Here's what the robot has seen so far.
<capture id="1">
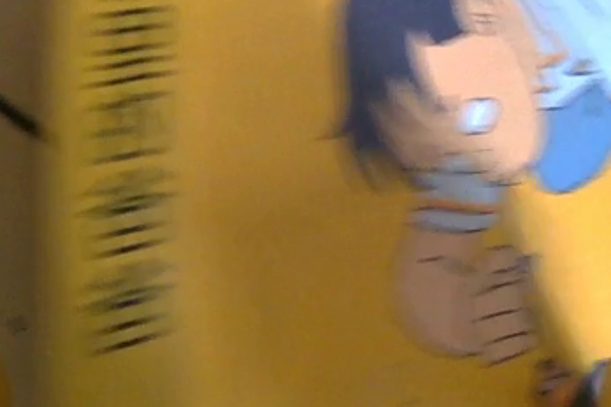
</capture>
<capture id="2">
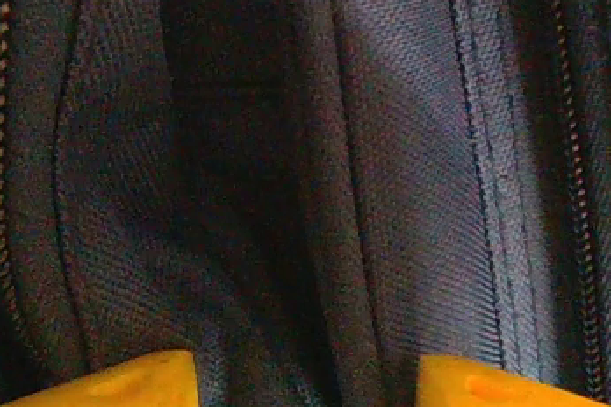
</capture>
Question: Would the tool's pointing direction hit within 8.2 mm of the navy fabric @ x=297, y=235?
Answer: no

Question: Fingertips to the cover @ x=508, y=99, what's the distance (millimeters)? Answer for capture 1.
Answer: The gap from the gripper tips to the cover @ x=508, y=99 is around 48 mm.

